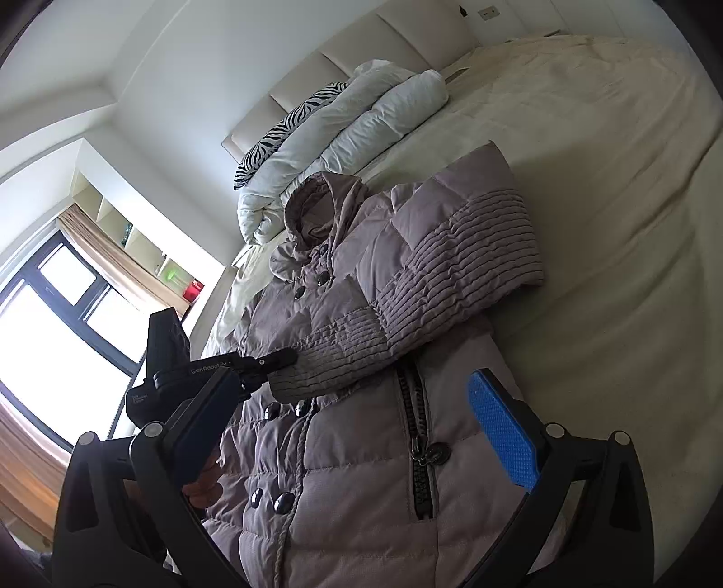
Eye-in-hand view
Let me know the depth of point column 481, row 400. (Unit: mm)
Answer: Point column 481, row 400 sits about 94 mm away.
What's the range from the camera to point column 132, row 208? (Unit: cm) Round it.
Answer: About 161 cm.
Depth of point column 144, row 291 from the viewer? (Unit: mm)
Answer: That's 1961 mm.
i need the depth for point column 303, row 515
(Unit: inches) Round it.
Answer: Maybe 7 in.
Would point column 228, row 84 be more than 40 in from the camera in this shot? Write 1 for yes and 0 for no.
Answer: 1
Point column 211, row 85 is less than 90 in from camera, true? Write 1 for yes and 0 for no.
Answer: 1
